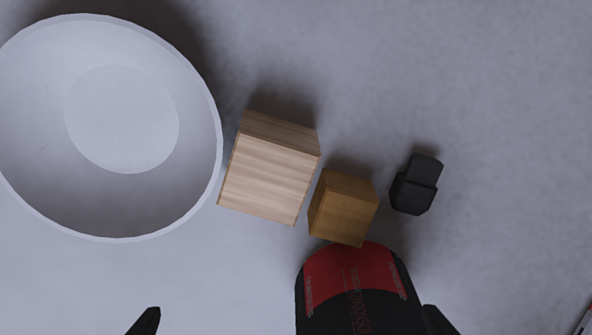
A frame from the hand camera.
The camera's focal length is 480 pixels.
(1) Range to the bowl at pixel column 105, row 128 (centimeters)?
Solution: 26.3
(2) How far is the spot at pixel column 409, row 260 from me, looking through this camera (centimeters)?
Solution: 30.4
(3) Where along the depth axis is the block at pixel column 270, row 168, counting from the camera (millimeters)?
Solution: 233
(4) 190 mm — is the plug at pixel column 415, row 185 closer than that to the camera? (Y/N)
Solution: N.
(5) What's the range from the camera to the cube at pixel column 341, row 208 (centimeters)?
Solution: 25.5
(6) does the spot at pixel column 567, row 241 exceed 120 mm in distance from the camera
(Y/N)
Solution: Y.
